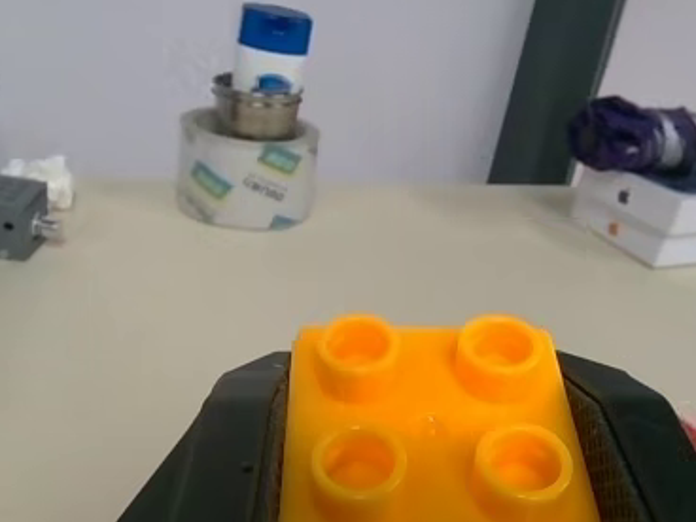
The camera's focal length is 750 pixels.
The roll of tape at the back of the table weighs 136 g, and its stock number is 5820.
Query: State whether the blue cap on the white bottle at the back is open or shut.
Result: The blue cap is shut.
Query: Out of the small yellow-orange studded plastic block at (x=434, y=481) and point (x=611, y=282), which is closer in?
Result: The small yellow-orange studded plastic block at (x=434, y=481) is the nearer one.
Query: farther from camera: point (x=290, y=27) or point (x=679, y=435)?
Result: The more distant is point (x=290, y=27).
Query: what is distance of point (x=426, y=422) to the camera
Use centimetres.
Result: Roughly 7.9 centimeters.
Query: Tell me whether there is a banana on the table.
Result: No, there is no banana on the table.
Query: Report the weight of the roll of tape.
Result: The roll of tape weighs 136 g.
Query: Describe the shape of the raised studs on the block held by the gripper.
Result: The raised studs are round, like short hollow cylinders.
